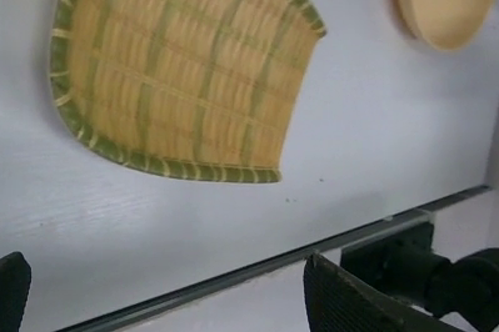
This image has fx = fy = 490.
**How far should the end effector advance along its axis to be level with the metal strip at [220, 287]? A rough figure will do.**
Looking down the gripper's axis, the fingertips are behind the metal strip at [220, 287] by 13 centimetres.

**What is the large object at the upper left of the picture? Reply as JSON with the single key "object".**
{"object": "woven basket"}

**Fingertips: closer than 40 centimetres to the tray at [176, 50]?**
Yep

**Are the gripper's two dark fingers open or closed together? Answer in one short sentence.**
The gripper's fingers are open, with a wide gap between them.

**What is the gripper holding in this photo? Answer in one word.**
Nothing

